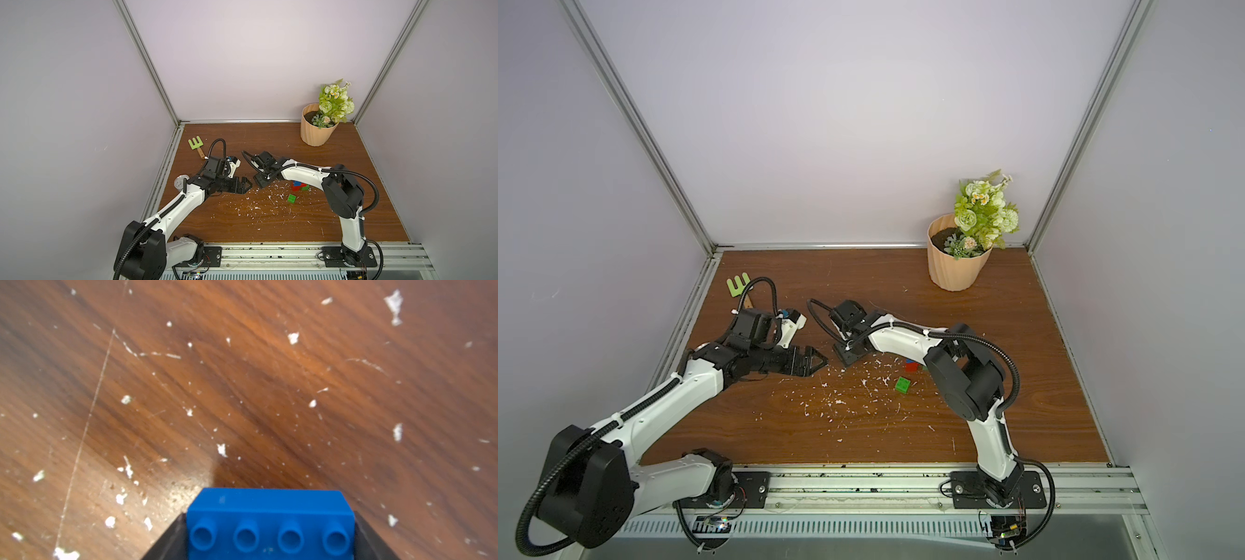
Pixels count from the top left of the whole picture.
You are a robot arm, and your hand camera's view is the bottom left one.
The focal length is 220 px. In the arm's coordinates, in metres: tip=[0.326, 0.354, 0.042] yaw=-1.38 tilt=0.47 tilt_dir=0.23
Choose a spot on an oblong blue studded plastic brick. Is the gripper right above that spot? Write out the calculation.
Oblong blue studded plastic brick: at (271, 529)
Spot straight below the gripper: (263, 527)
Error right in the picture ≈ 0.003 m
Error up in the picture ≈ 0.010 m
Picture right, in the arm's axes = (cos(yaw), sin(yaw)) = (cos(-1.38), sin(-1.38)) = (0.190, -0.982)
Picture up, in the arm's axes = (-sin(yaw), cos(yaw)) = (0.982, 0.190)
Move = error right × picture right + error up × picture up = 0.003 × (0.190, -0.982) + 0.010 × (0.982, 0.190) = (0.010, -0.001) m
Goal = tip + move = (0.326, 0.354) + (0.010, -0.001) = (0.336, 0.353) m
Distance to move = √(0.010² + (-0.001)²) = 0.010 m
Lined up (within 0.02 m)? 0.010 < 0.02, so yes
